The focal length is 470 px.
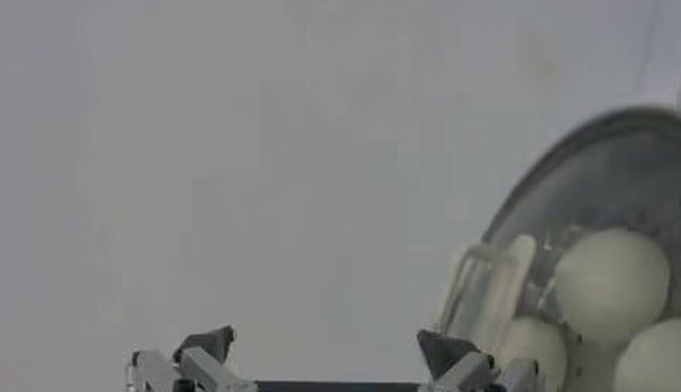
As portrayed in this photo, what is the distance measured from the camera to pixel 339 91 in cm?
65.1

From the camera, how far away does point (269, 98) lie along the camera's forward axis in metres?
0.647

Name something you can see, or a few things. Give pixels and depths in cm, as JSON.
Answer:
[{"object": "covered steamer", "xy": [652, 150], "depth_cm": 32.2}]

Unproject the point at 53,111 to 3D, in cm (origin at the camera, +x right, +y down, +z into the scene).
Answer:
(-39.2, -11.6, 62.3)

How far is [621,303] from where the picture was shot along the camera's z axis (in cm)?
32.4

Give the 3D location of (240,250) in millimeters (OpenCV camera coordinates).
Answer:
(-135, 74, 625)

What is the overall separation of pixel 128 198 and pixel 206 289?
16.3 cm

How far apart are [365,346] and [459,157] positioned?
282mm

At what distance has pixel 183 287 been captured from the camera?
2.015 feet

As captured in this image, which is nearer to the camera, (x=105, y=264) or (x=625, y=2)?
(x=105, y=264)

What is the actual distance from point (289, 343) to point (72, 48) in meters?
0.500

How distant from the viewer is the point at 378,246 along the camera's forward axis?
0.634 m

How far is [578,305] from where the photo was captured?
34.4 cm

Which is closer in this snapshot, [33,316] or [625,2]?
[33,316]

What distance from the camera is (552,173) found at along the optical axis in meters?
0.379

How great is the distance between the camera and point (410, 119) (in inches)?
25.73

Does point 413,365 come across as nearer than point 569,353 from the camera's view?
No

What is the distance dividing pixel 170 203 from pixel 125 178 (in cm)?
7.0
